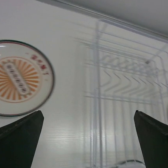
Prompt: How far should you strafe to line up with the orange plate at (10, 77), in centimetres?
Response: left 19.8 centimetres

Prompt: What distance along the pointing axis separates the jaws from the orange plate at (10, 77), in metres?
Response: 0.192 metres

